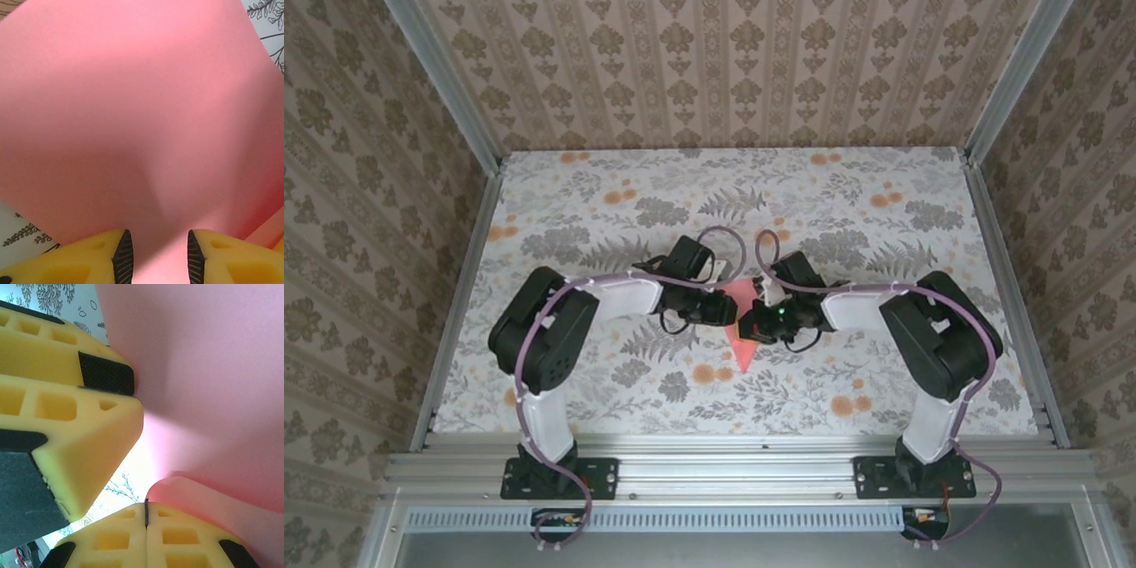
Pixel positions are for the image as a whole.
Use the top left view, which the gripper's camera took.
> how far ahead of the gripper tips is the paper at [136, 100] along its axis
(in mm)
Around 15 millimetres.
